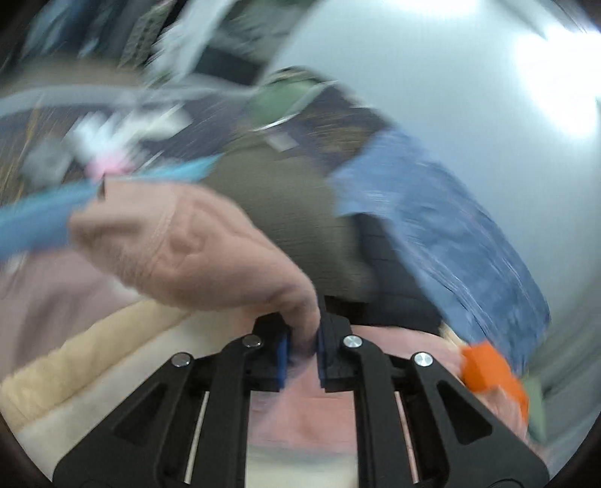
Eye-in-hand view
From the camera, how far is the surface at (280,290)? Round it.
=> 8 cm, roughly.
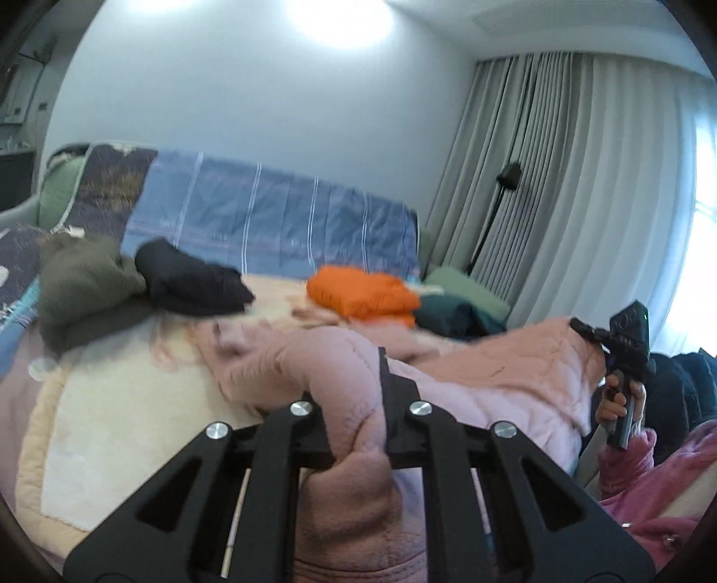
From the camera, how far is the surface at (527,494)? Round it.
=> 4 cm, roughly.
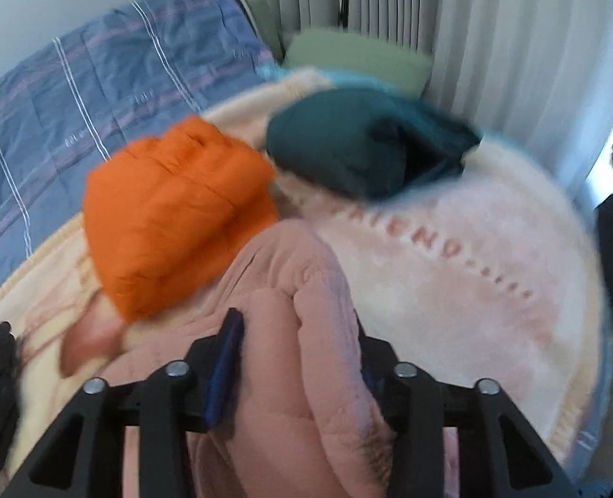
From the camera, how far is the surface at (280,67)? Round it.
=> 91 cm, roughly.
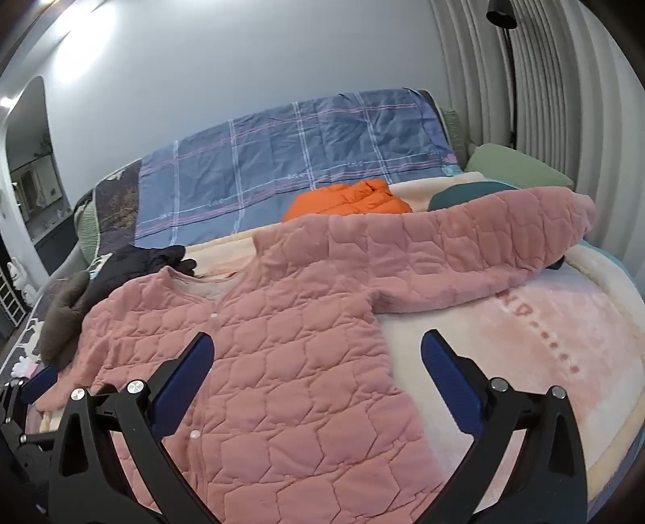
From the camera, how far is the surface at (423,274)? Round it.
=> 32 cm, roughly.
